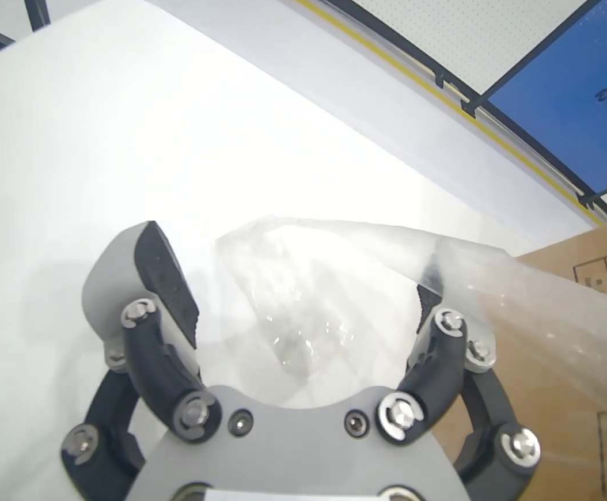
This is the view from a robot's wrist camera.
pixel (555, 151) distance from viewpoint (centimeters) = 200.0
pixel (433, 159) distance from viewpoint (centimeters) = 151.2
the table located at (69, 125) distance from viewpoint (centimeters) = 16.6
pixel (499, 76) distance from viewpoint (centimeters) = 171.4
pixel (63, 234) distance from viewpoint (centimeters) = 14.7
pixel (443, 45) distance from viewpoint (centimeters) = 166.4
